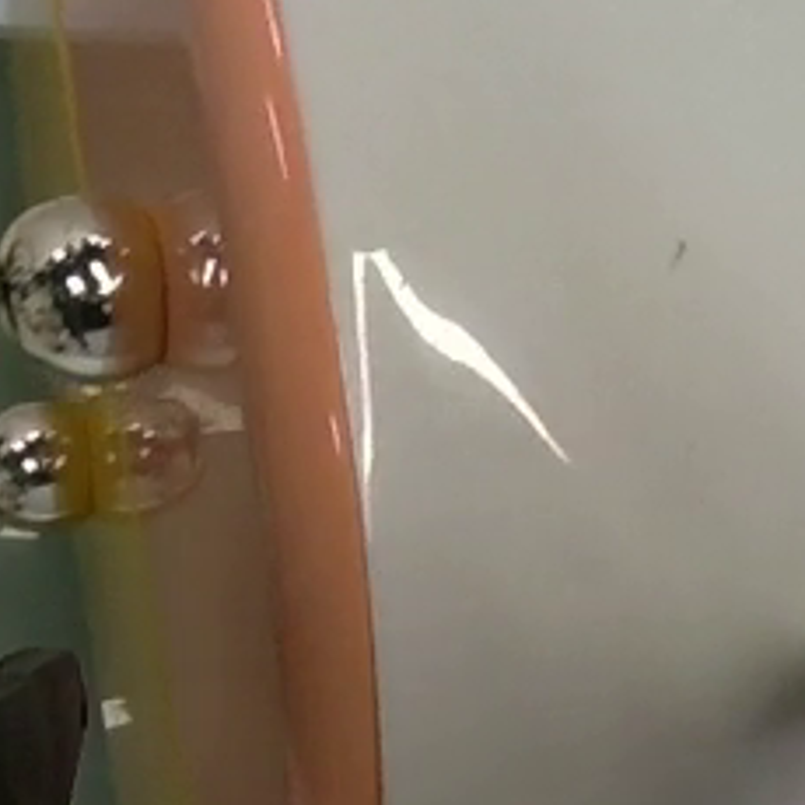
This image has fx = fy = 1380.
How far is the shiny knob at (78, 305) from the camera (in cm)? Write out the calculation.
Real size ≈ 2.1 cm
Edges: (78, 197), (78, 379)
Apparent size = 379 - 197 = 182 px
Depth = focal length × real size / apparent size = 1380 × 2.1 / 182 = 15.9 cm
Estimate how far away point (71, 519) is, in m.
0.227
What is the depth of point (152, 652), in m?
0.204
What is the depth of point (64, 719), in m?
0.147
